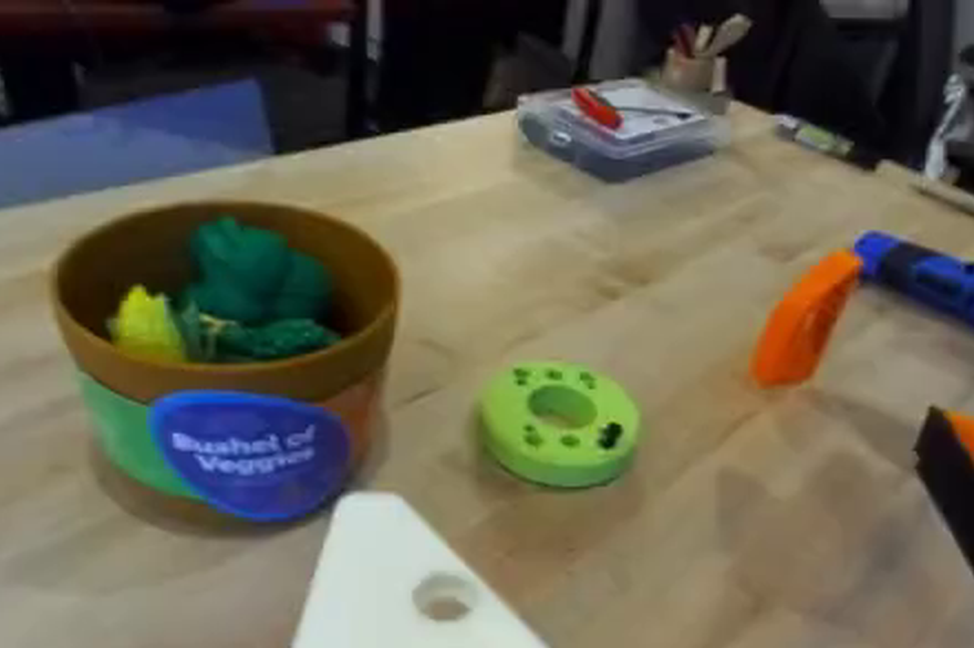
From where the picture was taken, the lime-green disc is about 45.2 cm away.
Edge to edge, the lime-green disc spans 8.4 cm.
